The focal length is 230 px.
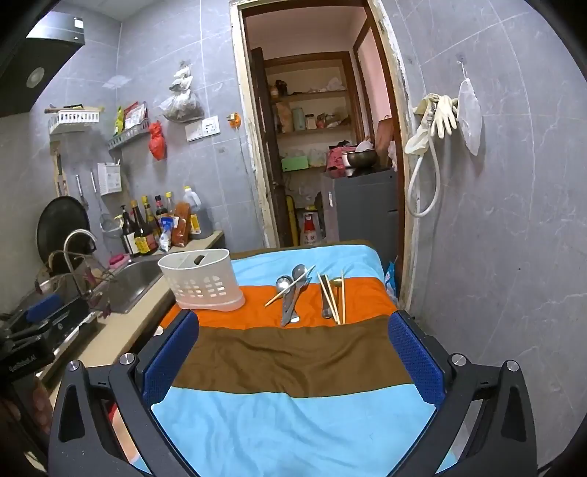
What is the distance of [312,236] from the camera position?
2040mm

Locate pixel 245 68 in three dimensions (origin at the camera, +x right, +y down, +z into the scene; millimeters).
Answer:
(-209, -814, 788)

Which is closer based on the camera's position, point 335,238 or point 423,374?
point 423,374

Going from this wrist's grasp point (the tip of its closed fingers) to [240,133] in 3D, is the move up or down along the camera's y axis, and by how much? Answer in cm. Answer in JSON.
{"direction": "up", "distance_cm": 54.3}

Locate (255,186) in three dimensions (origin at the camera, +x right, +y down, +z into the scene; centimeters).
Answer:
(-16.3, -26.9, 101.1)

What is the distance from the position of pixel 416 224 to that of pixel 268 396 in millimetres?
1050

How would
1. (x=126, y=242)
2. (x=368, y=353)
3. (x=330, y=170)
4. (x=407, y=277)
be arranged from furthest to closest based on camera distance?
(x=330, y=170)
(x=407, y=277)
(x=126, y=242)
(x=368, y=353)

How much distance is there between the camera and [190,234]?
1005mm

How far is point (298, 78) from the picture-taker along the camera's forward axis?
187.4 centimetres

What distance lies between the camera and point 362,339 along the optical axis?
1.144 feet

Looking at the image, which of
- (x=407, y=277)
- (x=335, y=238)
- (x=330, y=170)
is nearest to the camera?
(x=407, y=277)

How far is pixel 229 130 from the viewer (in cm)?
90.7

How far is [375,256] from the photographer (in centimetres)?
62.5

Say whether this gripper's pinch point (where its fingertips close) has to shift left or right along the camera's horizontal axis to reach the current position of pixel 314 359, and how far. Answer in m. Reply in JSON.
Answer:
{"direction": "right", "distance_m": 0.036}

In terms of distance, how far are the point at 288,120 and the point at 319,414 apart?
2.318 metres

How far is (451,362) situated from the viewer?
0.196ft

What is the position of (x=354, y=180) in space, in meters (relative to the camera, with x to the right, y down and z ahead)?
(0.392, -0.400, 1.313)

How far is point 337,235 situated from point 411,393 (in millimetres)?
1312

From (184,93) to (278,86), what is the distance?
1.458 metres

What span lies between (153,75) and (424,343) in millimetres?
1410

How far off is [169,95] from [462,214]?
146.0cm

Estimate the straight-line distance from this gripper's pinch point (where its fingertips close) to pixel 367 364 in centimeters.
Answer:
25.2

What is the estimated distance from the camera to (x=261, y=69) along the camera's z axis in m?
1.418

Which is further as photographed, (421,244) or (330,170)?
(330,170)

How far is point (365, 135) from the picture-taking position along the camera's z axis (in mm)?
1942

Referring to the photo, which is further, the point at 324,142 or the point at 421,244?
the point at 324,142

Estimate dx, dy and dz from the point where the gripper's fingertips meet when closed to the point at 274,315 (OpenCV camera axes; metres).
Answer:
(-0.036, 0.109, 0.327)
